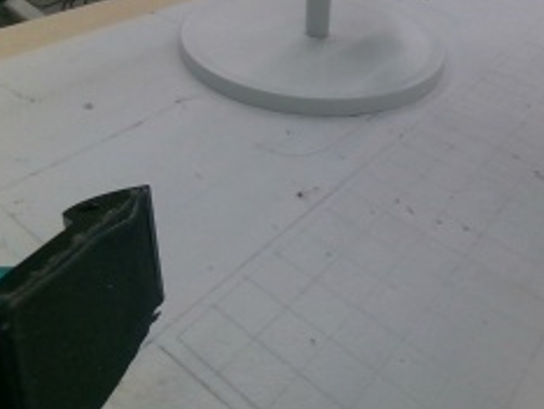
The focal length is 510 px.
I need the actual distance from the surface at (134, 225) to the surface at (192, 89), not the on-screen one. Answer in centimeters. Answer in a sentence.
The actual distance between the surface at (134, 225) and the surface at (192, 89) is close to 28.7 cm.
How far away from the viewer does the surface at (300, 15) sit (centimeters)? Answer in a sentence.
In camera coordinates, the surface at (300, 15) has a depth of 42.7 cm.
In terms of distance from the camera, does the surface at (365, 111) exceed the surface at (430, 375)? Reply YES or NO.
YES
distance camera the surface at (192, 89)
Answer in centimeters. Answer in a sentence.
In this image, the depth of the surface at (192, 89) is roughly 35.5 cm.
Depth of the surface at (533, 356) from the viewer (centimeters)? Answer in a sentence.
Measured from the camera, the surface at (533, 356) is 20.3 cm away.
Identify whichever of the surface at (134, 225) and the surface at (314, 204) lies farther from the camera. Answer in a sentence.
Between the surface at (134, 225) and the surface at (314, 204), the greater distance from the camera belongs to the surface at (314, 204).
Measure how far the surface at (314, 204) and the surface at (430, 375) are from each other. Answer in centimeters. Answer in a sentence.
The distance of the surface at (314, 204) from the surface at (430, 375) is about 10.8 cm.
